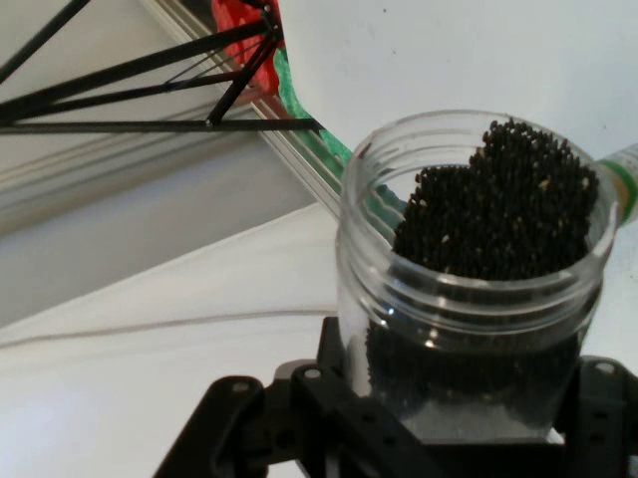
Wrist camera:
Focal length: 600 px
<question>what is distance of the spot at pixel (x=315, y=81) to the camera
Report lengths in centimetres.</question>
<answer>74.4 cm.</answer>
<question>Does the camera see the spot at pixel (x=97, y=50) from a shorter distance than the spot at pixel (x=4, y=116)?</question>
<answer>No.</answer>
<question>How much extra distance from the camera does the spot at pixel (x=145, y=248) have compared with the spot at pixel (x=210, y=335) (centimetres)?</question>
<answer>14.2 cm.</answer>
